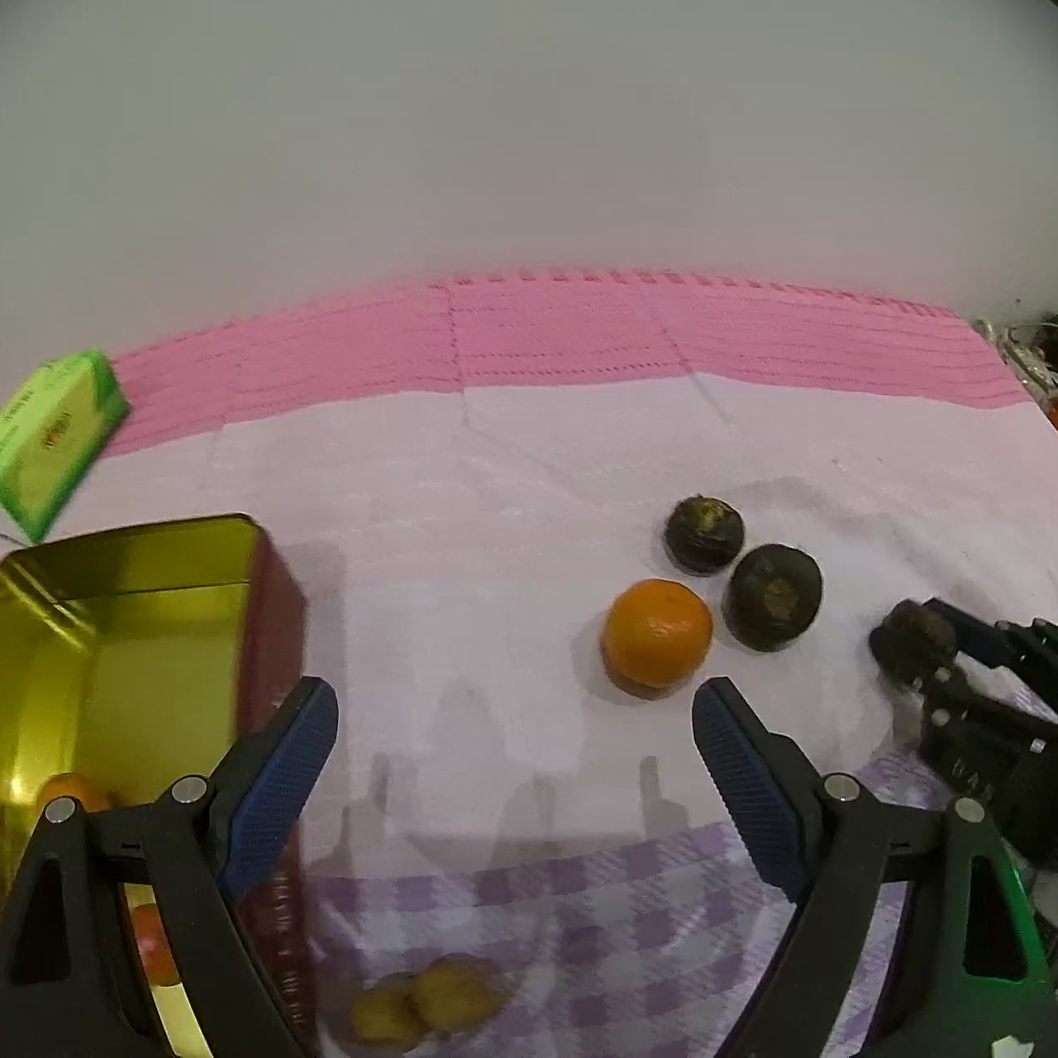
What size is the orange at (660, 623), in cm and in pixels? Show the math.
Actual size ≈ 3.9 cm
Edge pixels: (640, 684), (674, 582)
Size in pixels = √((674 - 640)² + (684 - 582)²) = 108 px
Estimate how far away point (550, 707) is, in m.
0.18
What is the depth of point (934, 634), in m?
0.16
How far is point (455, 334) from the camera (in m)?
0.33
